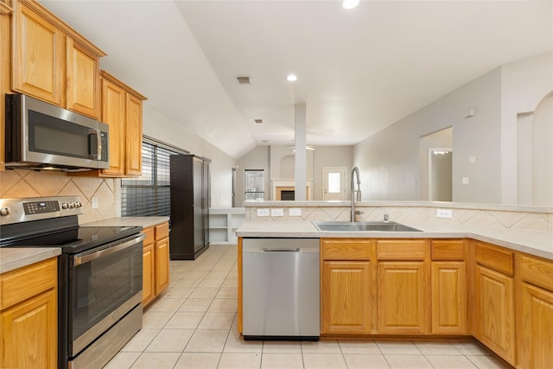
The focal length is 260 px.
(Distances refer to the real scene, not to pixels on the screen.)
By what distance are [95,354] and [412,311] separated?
2.29m

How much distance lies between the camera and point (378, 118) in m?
5.73

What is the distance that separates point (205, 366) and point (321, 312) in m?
0.93

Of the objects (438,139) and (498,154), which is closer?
(498,154)

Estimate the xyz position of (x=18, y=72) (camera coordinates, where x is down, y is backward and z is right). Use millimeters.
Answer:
(-648, -1479, -1489)

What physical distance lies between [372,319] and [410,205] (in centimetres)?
122

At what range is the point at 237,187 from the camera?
9867mm

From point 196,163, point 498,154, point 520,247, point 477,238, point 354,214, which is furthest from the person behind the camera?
point 196,163

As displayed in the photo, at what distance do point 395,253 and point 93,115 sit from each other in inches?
105

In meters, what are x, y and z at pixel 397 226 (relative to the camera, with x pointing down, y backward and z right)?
(0.41, -2.48, 1.18)

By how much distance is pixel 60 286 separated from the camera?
1505mm

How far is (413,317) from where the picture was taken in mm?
2020

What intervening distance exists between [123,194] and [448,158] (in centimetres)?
612

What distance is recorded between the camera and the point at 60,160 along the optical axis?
1735 millimetres

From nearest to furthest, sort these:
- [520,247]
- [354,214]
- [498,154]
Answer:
1. [520,247]
2. [354,214]
3. [498,154]

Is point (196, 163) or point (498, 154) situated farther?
point (196, 163)

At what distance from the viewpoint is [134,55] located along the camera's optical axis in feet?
8.40

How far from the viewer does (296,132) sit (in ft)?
14.9

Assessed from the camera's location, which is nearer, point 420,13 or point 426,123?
point 420,13

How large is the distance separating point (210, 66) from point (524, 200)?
14.0 ft

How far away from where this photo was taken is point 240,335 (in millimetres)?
2127

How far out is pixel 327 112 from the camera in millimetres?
5219

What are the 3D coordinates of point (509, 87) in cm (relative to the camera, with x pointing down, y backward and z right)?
(-120, -318, 289)
